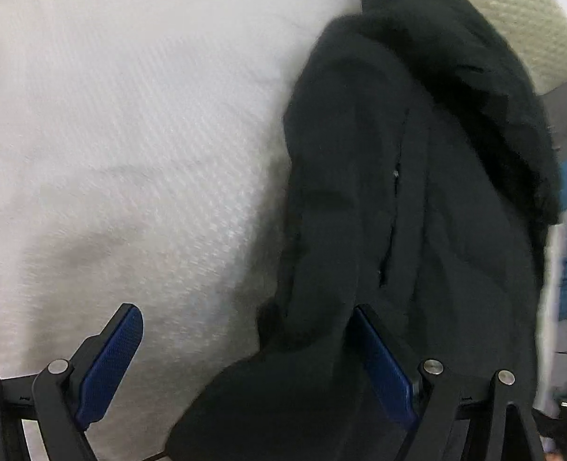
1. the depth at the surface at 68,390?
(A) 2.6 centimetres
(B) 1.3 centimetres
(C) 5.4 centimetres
C
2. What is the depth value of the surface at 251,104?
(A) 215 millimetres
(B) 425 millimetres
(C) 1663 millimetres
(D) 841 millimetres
A
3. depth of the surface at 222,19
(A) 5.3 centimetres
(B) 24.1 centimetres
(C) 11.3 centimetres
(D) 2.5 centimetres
B
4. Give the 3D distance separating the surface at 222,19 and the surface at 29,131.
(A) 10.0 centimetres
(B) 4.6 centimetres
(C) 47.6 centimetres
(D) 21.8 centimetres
D
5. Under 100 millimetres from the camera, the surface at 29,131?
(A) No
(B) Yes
A
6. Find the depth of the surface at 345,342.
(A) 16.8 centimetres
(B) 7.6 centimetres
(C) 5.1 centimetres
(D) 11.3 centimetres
D
